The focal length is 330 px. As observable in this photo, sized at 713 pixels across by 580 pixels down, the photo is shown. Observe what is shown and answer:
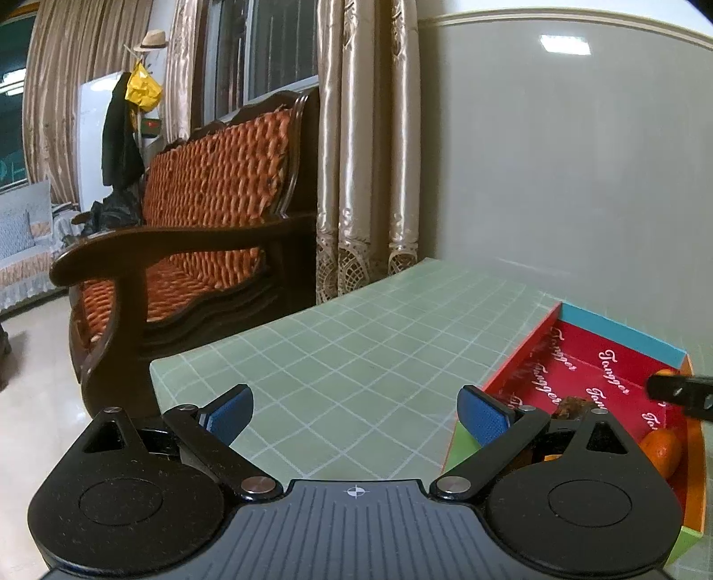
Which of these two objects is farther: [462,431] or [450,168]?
[450,168]

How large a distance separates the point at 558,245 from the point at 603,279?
4.06 inches

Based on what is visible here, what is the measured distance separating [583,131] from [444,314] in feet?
1.360

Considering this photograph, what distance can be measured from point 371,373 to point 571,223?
1.501ft

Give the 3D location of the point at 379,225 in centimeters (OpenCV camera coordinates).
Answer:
(4.6, -16.7, 66.0)

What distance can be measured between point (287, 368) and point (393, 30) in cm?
65.4

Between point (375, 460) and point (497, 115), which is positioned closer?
point (375, 460)

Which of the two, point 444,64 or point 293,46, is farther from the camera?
point 293,46

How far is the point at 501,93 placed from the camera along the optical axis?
0.488 m

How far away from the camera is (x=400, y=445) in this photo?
0.216 m

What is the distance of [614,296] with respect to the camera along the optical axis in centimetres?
45.6

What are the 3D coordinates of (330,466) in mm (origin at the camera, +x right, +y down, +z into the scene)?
(-17, 101, 197)

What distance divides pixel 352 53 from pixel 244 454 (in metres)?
0.653

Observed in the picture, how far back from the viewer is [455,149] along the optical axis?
1.949 feet

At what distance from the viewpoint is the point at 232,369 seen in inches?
11.45

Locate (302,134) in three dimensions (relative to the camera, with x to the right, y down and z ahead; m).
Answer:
(-0.124, -0.397, 0.682)

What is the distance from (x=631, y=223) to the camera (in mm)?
403

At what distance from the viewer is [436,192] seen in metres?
0.654

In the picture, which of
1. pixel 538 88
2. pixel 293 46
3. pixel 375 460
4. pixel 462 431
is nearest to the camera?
pixel 462 431

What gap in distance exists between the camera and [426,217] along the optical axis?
69.0 cm

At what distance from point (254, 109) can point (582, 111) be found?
34.48 inches

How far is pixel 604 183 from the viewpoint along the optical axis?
418mm

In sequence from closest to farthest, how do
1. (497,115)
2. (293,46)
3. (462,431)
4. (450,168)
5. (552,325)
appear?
(462,431)
(552,325)
(497,115)
(450,168)
(293,46)
